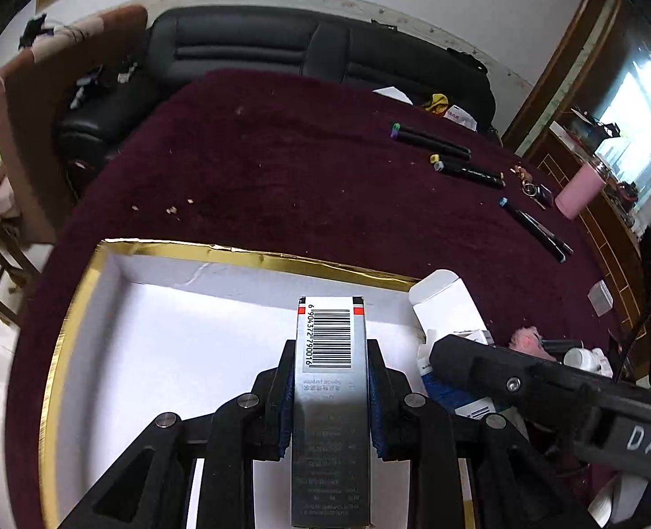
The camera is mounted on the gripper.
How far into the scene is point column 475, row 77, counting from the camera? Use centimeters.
102.4 cm
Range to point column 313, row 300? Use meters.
0.108 m
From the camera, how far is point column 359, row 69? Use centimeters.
100.2 cm
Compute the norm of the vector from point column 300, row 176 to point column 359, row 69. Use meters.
1.116 m
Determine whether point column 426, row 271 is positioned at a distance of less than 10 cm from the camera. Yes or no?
No
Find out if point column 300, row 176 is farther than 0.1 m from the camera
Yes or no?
Yes
